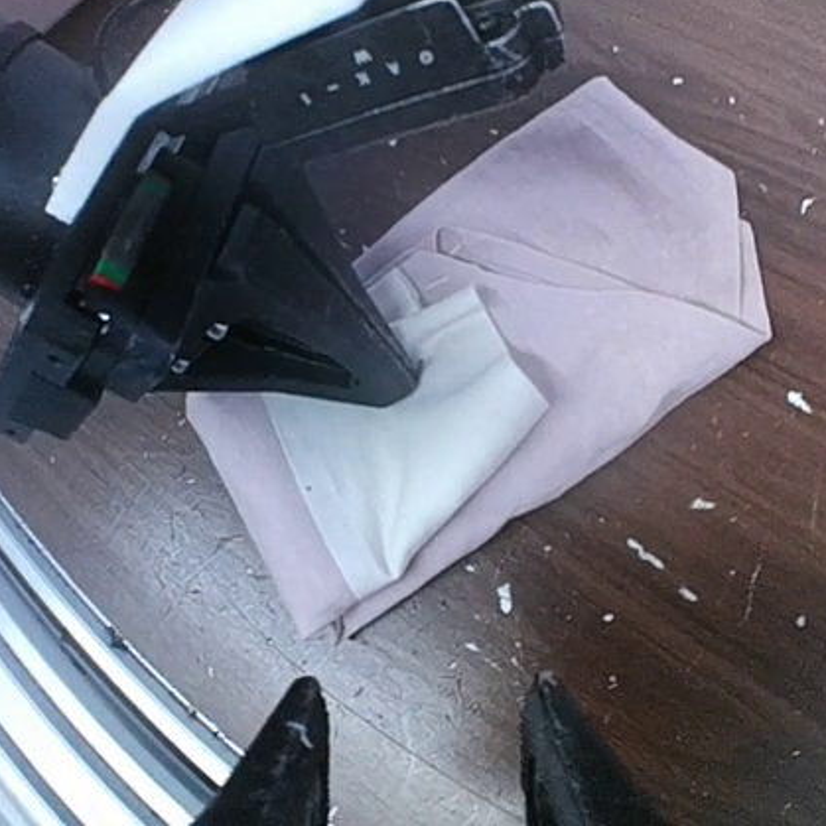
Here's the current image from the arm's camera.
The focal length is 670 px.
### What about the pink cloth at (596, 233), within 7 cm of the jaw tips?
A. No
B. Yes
A

